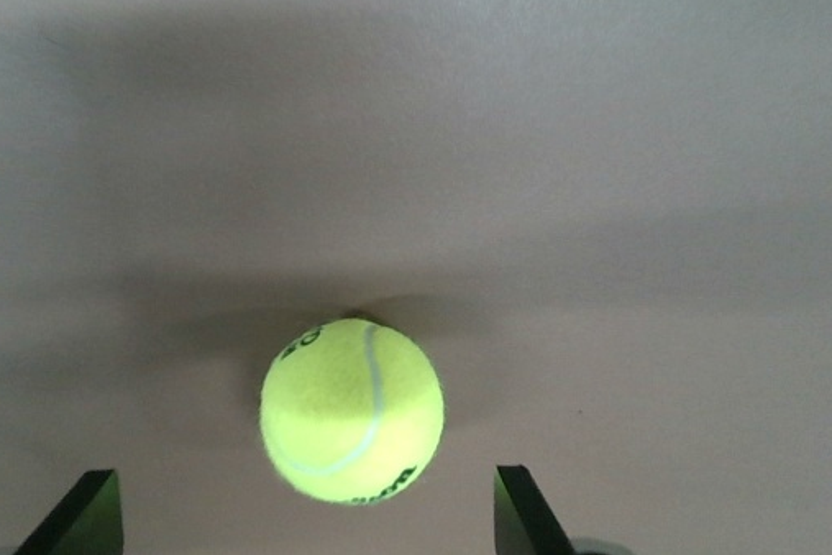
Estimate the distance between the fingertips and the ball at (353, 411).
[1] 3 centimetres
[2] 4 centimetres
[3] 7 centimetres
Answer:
2
